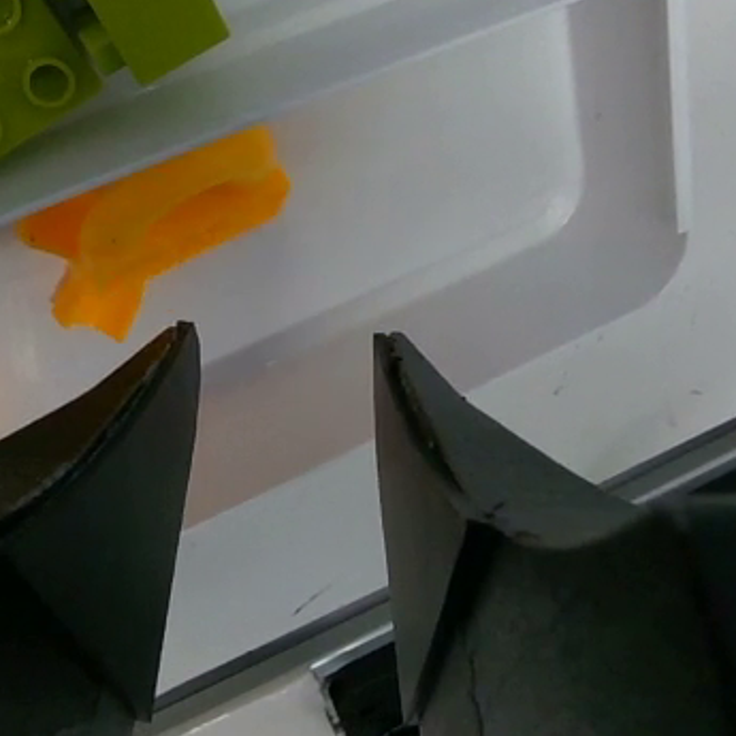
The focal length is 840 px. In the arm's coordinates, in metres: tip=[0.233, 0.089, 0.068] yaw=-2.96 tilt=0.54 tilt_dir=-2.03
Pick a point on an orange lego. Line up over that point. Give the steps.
Orange lego: pixel (165, 214)
Where the gripper would land: (216, 226)
Offset right in the picture: about -0.011 m
Offset up in the picture: about 0.006 m
Picture right, in the arm's axes = (cos(yaw), sin(yaw)) = (cos(-2.96), sin(-2.96)) = (-0.984, -0.181)
Picture up, in the arm's axes = (-sin(yaw), cos(yaw)) = (0.181, -0.984)
Move = offset right * picture right + offset up * picture up = -0.011 * (-0.984, -0.181) + 0.006 * (0.181, -0.984) = (0.012, -0.004) m
Goal = tip + move = (0.233, 0.089) + (0.012, -0.004) = (0.245, 0.085) m
Length of the move = sqrt(0.012^2 + (-0.004)^2) = 0.013 m
Already lined up (within 0.02 m)? 0.013 < 0.02, so yes
